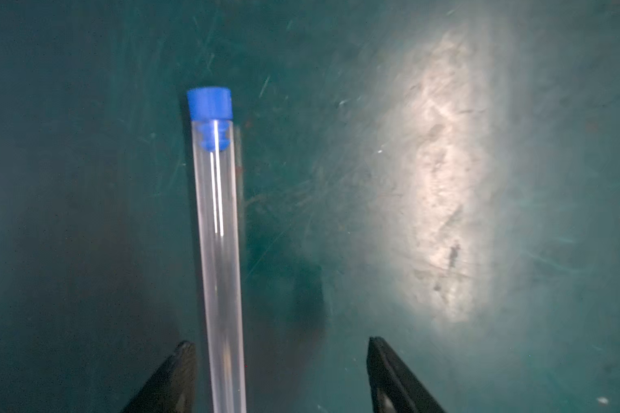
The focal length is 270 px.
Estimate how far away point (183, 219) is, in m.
0.111
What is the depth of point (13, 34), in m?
0.102
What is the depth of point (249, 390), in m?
0.120
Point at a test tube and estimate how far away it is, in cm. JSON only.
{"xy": [209, 100], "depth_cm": 9.6}
